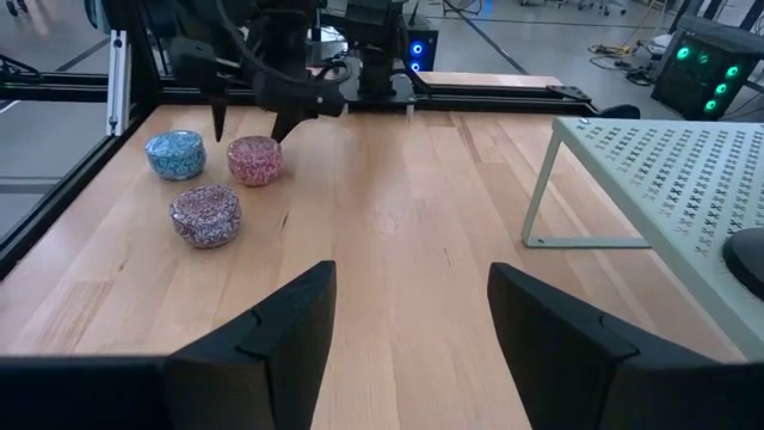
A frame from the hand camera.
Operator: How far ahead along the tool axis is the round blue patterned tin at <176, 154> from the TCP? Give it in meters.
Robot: 0.334
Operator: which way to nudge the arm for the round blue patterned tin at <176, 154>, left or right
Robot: left
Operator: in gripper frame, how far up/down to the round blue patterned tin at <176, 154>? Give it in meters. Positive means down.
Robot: 0.036
